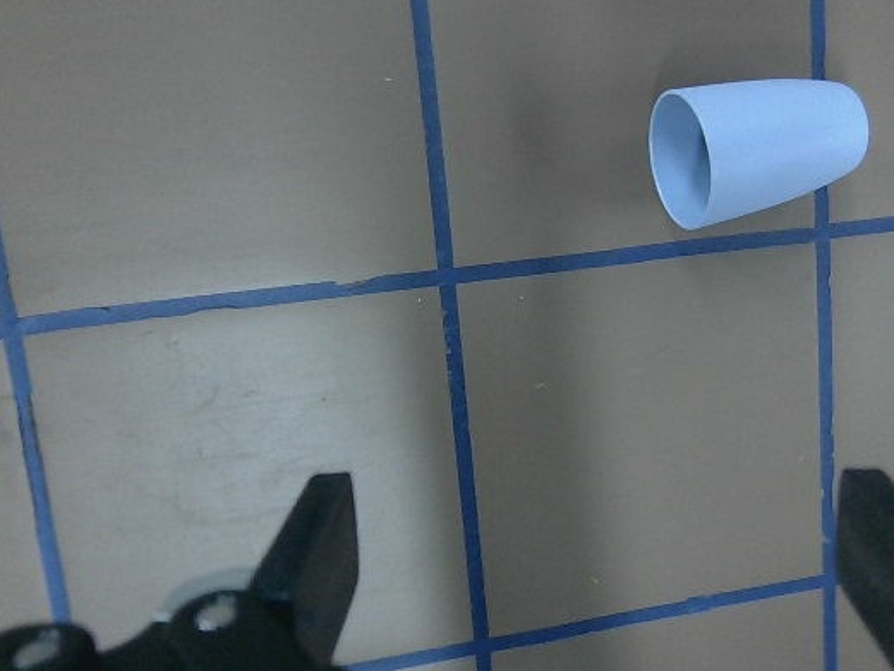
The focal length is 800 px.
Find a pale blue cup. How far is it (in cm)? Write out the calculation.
Pixel: (738, 150)
Opposite edges: (650, 164), (866, 133)
Span in pixels = √((866 - 650)² + (164 - 133)²) = 218 px
True span ≈ 12.1 cm
Distance from the camera = focal length · true span / span in pixels = 800 · 12.1 / 218 = 44.4 cm
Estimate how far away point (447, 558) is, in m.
0.475
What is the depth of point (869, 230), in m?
0.540
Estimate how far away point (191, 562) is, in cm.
43.5
